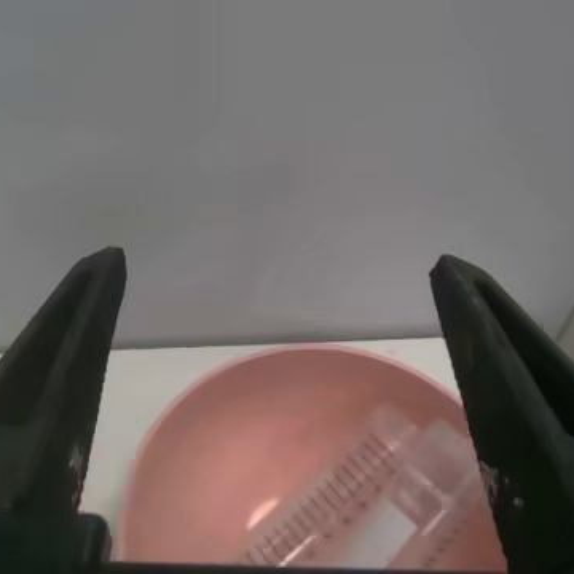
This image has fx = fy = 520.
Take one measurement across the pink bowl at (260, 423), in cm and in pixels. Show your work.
True size: about 13.1 cm
Edges: (121, 519), (407, 367)
Size in pixels = sqrt((407 - 121)^2 + (519 - 367)^2) = 324 px
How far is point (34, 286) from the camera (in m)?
0.289
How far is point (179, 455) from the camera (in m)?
0.215
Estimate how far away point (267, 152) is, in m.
0.234
